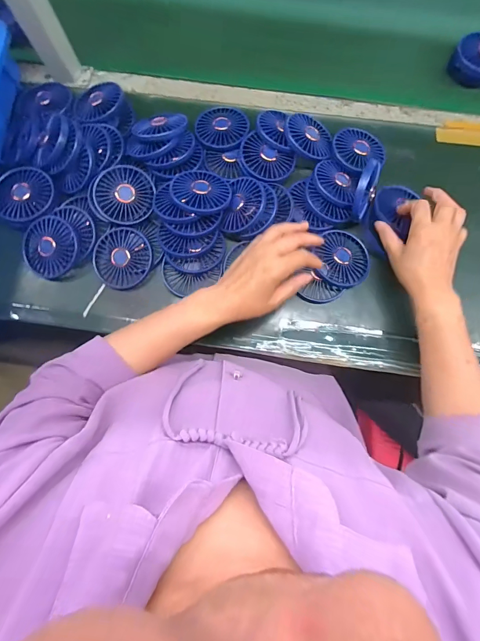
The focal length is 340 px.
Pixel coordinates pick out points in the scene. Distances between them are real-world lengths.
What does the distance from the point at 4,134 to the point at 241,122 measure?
0.38 meters

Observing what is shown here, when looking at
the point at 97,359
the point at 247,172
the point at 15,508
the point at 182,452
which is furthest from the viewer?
the point at 247,172

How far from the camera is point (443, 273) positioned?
1.390ft

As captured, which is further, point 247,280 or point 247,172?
point 247,172

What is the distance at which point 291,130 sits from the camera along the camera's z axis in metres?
0.48

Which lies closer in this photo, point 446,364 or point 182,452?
point 182,452

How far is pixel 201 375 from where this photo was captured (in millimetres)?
372

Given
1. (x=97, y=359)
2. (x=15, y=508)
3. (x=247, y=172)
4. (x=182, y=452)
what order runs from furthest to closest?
(x=247, y=172) > (x=97, y=359) > (x=182, y=452) > (x=15, y=508)

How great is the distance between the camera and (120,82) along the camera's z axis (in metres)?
0.52

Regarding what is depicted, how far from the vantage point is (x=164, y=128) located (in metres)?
0.47

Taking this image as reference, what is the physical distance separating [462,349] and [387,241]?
161 millimetres

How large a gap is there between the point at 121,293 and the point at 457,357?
441 millimetres

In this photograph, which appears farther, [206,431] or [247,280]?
[247,280]

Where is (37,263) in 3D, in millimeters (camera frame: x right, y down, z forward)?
(-292, -85, 475)

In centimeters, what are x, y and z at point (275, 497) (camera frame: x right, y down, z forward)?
(2.1, 10.4, 22.3)

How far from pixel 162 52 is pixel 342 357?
0.96 metres

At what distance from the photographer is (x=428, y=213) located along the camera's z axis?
1.410 feet

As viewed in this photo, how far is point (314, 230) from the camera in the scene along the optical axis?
1.614ft

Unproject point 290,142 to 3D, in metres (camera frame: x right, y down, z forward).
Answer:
(0.077, -0.270, 0.479)

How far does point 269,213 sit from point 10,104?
45.8 centimetres

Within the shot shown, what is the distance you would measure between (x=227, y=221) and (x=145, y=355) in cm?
22.0

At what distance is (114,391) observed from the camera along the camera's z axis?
1.149ft

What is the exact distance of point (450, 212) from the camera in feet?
1.42
